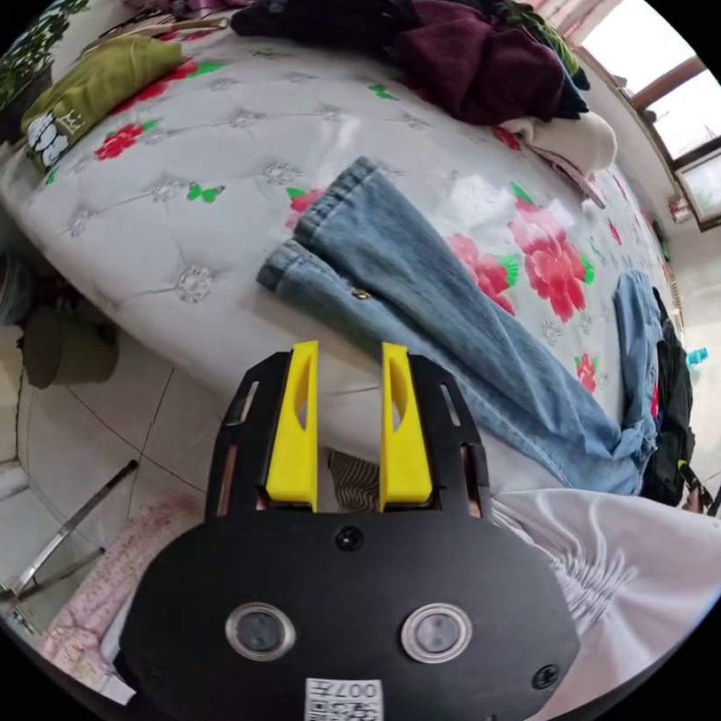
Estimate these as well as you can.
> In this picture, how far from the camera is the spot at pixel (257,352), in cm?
18.2 cm
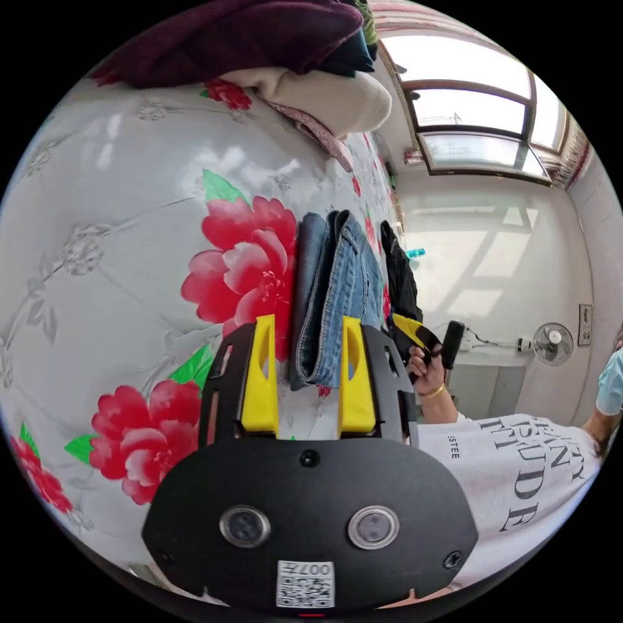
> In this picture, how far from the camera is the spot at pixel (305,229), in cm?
22.8 cm
